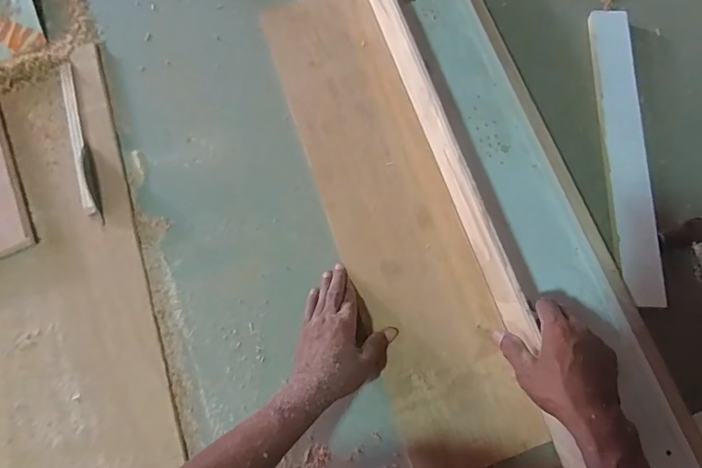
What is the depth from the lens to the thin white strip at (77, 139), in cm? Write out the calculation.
Opposite edges: (62, 64), (91, 215)
True size across the view ≈ 21.6 cm
Size in pixels = √((91 - 62)² + (215 - 64)²) = 154 px
Focal length ≈ 460 px
Depth = focal length × true size / size in pixels = 460 × 21.6 / 154 = 64.5 cm
